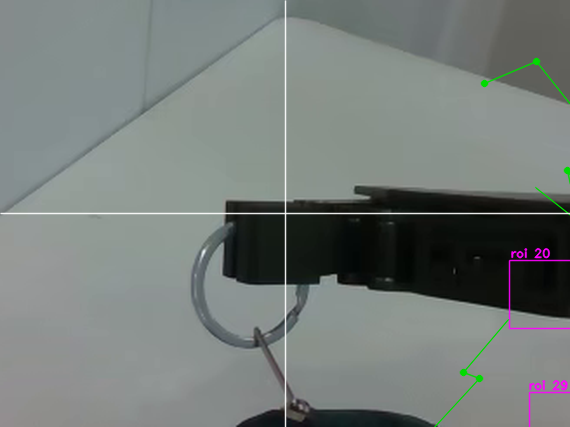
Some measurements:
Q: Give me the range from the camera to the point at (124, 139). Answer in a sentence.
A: The depth of the point at (124, 139) is 25.6in.
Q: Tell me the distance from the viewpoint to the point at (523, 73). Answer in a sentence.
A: The image puts the point at (523, 73) at a depth of 61.4in.
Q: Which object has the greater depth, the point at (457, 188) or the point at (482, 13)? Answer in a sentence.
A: Comparing the point at (482, 13) and the point at (457, 188), the more distant object is the point at (482, 13).
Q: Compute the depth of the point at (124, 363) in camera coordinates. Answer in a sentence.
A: The point at (124, 363) sits 19.8in from the camera.
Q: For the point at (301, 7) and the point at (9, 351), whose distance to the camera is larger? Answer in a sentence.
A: Given the point at (301, 7) and the point at (9, 351), the farther one from the lens is the point at (301, 7).
